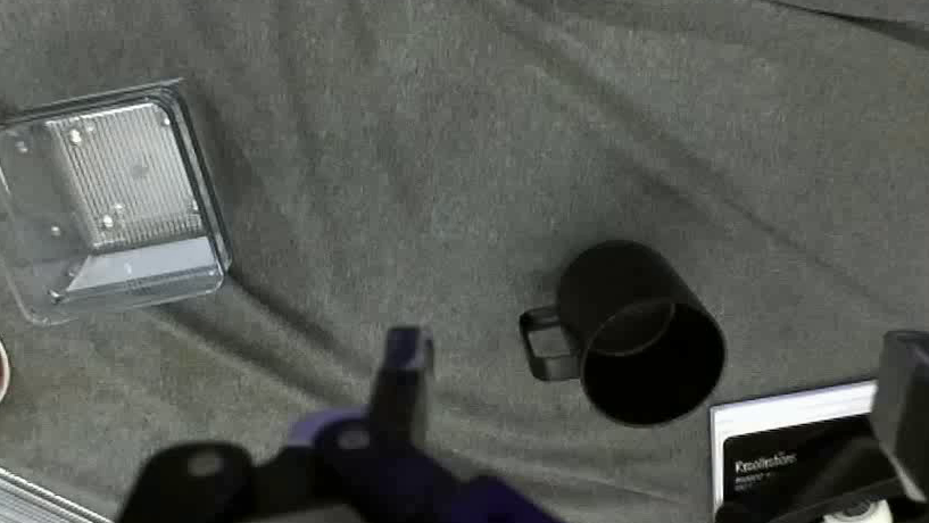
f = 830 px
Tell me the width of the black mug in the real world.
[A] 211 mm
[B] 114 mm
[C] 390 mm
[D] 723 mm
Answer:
B
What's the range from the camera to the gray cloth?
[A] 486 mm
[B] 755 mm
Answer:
A
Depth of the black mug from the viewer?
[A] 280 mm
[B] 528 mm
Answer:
B
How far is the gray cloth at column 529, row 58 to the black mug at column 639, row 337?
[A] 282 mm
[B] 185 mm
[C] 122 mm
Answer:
B
